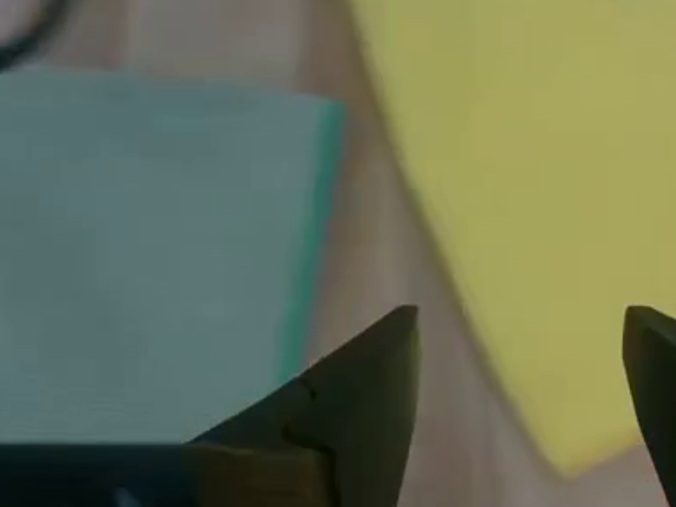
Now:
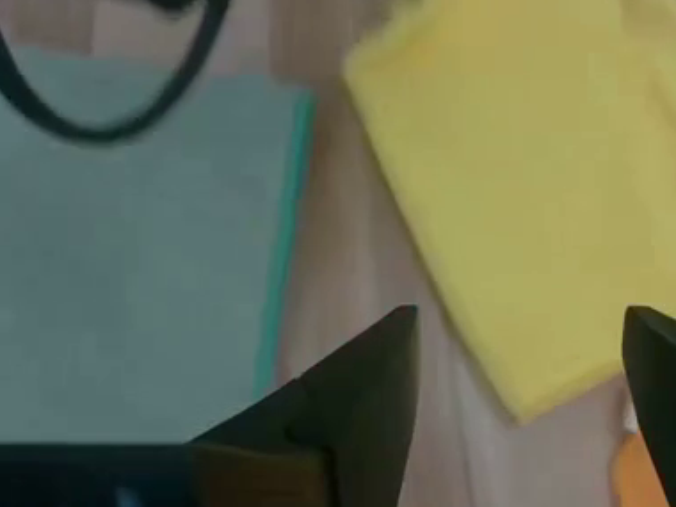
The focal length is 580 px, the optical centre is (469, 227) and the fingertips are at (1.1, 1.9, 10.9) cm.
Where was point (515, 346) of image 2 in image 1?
[555, 386]
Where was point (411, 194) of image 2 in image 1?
[430, 193]
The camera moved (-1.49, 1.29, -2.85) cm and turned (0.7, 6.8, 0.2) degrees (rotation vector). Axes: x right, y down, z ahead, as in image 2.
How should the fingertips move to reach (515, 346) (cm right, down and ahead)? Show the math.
In image 1: (555, 386)
Lens distortion: small
Without the rotation = (555, 386) rotated by (-0.7, -6.8, -0.2) degrees = (486, 392)
Shift in y = 392 - 346 = 46 px
Pixels from centre = 392 - 227 = 165 px
Depth = (focal length * move down - pixels from centre * move ahead) / shift = (580 * 1.29 - 165 * (-2.85)) / 46 = (748.2 - (-470.25)) / 46 = 1218.45 / 46 = 26.5 cm
Right of the camera = (x - centre x) * depth / focal length = (515 - 469) * 26.5 / 580 = 2.1 cm
Down from the camera = (y - centre y) * depth / focal length = (346 - 227) * 26.5 / 580 = 5.4 cm
Offset = (right, down, depth) - fingertips = (2.1, 5.4, 26.5) - (1.1, 1.9, 10.9) = (1.0, 3.5, 15.6) cm
Between the fingers? no
